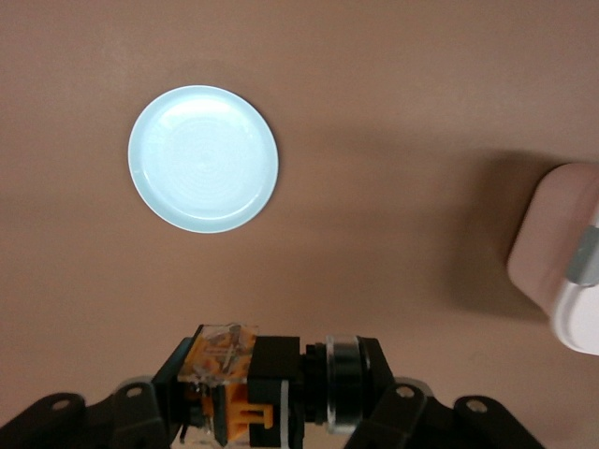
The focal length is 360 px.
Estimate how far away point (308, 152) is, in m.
0.480
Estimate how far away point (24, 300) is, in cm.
51.2
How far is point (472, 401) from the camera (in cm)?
10.5
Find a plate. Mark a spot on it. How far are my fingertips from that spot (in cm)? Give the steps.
Where the fingertips would meet: at (279, 365), depth ≈ 16.4 cm
Plate: at (204, 159), depth ≈ 46.8 cm
Ahead = object depth - fingertip depth = 46.8 - 16.4 = 30.4 cm
Right of the fingertips ≈ -11.6 cm
Down from the fingertips ≈ -15.1 cm
Straight-line distance = sqrt(ahead^2 + right^2 + down^2) = sqrt(30.4^2 + (-11.6)^2 + (-15.1)^2) = 35.9 cm
